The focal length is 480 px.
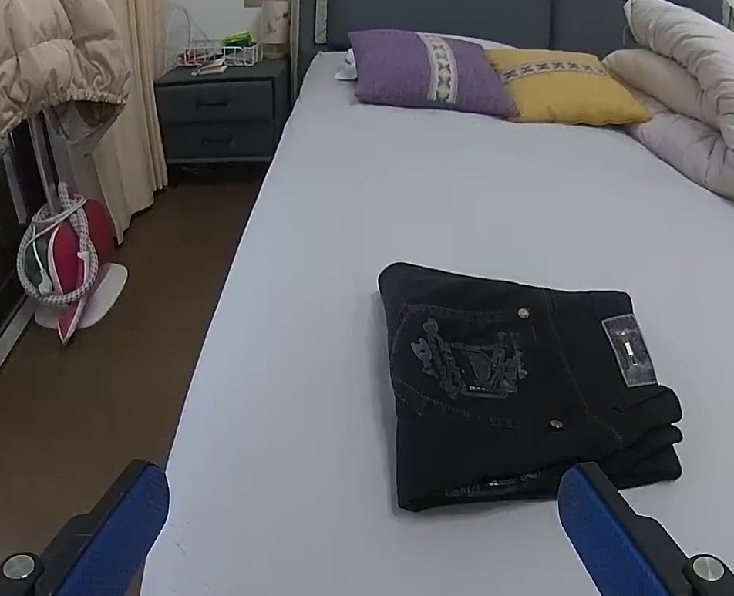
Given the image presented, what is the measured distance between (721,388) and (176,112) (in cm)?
202.2

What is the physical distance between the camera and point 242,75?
1.730 meters

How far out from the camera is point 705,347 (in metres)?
0.580

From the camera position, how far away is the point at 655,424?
1.379 feet

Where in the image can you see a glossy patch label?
[631, 350]

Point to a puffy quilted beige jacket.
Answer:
[23,57]

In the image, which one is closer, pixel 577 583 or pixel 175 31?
pixel 577 583

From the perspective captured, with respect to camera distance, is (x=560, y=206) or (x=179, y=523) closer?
(x=179, y=523)

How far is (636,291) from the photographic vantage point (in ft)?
2.201

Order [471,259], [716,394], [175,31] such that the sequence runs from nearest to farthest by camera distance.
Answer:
[716,394] < [471,259] < [175,31]

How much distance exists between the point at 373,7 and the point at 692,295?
1590mm

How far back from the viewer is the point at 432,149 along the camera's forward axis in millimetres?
1011

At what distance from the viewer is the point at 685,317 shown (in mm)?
627

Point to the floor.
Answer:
(85, 404)

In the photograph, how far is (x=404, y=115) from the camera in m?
1.179

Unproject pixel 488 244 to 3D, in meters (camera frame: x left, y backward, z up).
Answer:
(-0.192, -0.740, 0.088)

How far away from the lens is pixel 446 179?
2.959 feet

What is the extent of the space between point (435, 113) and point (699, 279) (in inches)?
30.97

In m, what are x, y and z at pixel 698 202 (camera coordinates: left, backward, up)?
(-0.789, -0.928, 0.247)

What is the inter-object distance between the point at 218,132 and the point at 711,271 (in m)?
1.817
